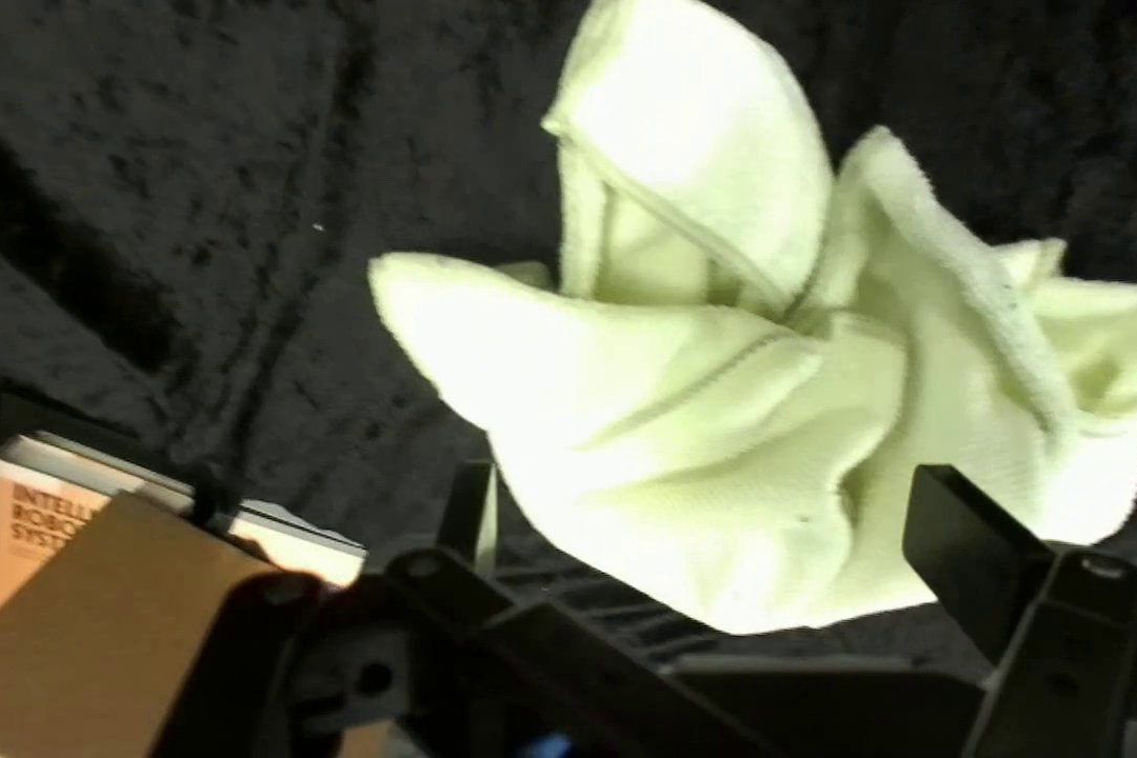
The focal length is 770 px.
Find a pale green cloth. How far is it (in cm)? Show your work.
Pixel: (786, 343)
Edges: (629, 583), (901, 144)
Size in the image = √((901 − 629)² + (583 − 144)²) = 516 px
Actual size ≈ 15.4 cm
Distance from the camera = focal length × actual size / size in the image = 770 × 15.4 / 516 = 23.0 cm
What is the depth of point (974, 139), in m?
0.23
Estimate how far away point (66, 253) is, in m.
0.28
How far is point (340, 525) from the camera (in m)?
0.32
